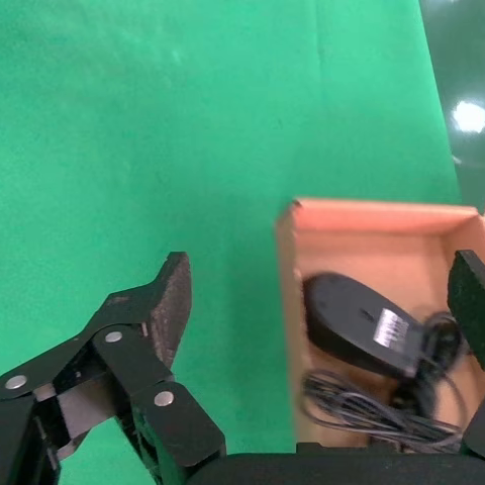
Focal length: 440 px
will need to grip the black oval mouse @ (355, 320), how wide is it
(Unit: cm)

Around 5.7 cm.

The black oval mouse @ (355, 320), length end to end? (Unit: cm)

Around 9.9 cm.

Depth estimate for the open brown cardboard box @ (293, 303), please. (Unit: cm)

Around 32.3 cm.

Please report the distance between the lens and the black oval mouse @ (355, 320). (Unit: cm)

Around 32.3 cm.

